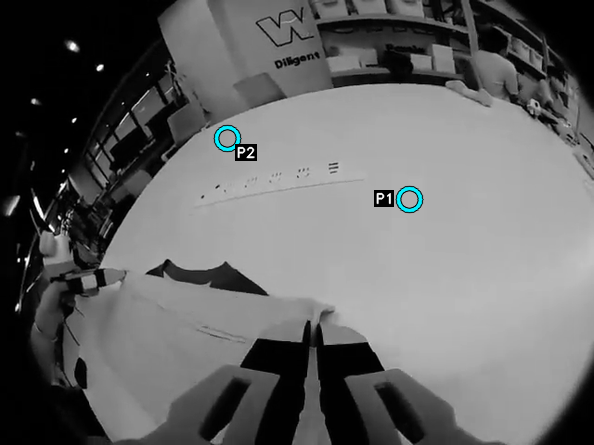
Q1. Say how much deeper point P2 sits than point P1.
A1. 12.6 inches

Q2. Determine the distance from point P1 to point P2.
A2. 21.3 inches

